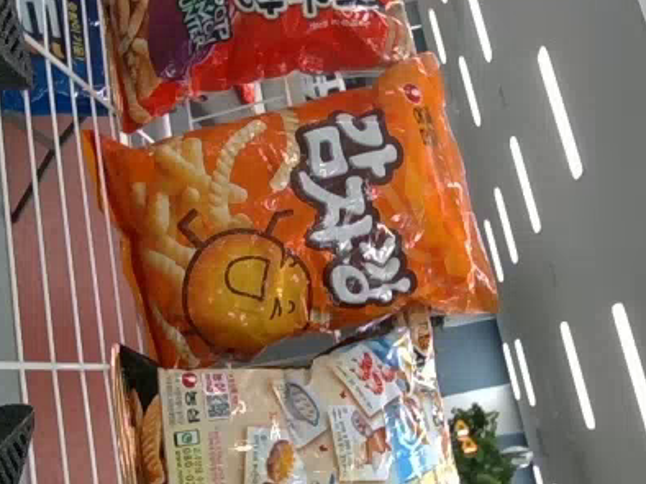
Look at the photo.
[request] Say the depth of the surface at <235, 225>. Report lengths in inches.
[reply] Around 14.4 inches
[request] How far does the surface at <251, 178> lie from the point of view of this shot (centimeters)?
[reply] Around 37.3 centimeters
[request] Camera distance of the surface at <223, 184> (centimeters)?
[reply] Around 36.9 centimeters
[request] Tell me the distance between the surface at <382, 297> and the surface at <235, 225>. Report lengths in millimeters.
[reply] Around 101 millimeters
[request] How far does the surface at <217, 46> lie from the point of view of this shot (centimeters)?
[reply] Around 40.2 centimeters
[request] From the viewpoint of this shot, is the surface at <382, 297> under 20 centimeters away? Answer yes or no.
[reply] No
